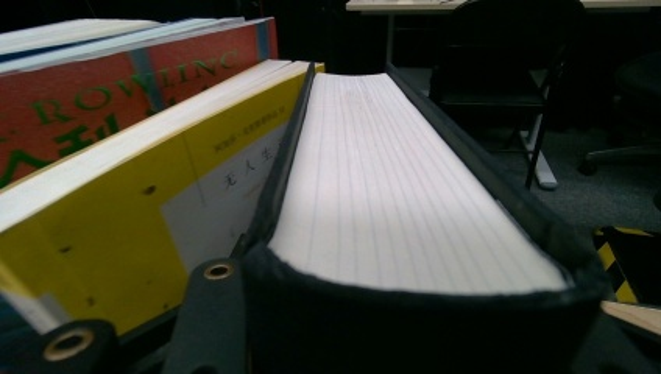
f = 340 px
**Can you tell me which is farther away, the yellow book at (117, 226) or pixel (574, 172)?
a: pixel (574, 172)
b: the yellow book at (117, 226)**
a

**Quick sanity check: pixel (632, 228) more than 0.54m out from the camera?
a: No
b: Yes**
b

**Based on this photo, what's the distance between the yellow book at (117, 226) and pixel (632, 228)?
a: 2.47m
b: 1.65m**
b

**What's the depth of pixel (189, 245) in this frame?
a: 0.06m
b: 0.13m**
b

